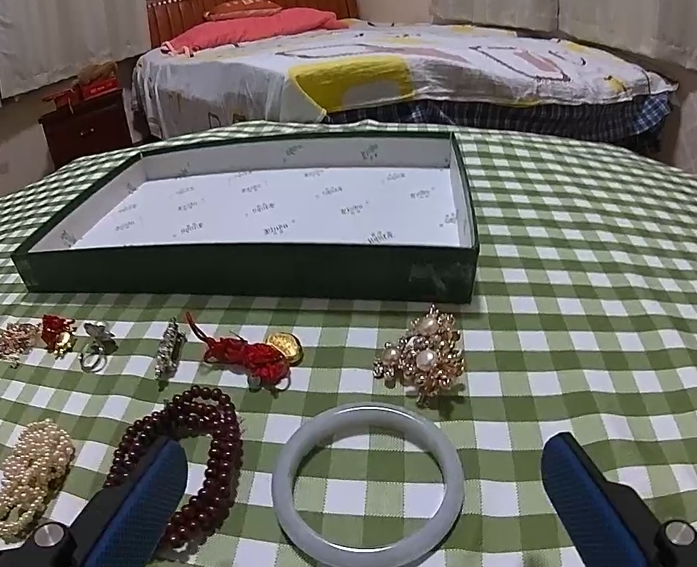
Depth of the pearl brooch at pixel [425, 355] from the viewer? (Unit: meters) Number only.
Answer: 0.179
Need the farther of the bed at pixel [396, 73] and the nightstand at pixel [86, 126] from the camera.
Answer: nightstand
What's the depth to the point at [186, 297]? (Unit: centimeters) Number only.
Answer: 25.4
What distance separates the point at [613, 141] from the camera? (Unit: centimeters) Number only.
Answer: 112.4
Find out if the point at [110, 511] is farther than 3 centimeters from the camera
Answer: Yes
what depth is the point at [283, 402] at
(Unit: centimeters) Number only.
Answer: 18.5
